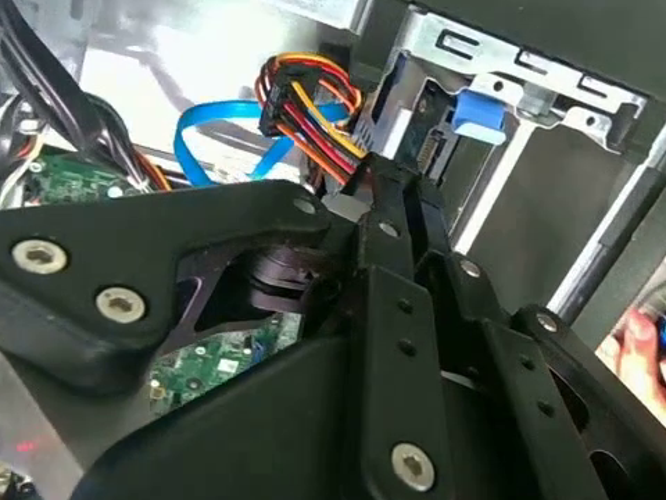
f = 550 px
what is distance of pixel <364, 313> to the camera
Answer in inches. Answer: Approximately 3.4 in.
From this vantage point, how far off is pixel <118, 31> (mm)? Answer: It's about 290 mm away.
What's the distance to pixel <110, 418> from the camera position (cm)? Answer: Estimated at 6.8 cm.
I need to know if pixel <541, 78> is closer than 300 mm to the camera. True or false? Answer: true
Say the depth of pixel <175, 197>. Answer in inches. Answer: Maybe 3.7 in.
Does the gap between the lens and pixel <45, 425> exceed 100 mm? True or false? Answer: false
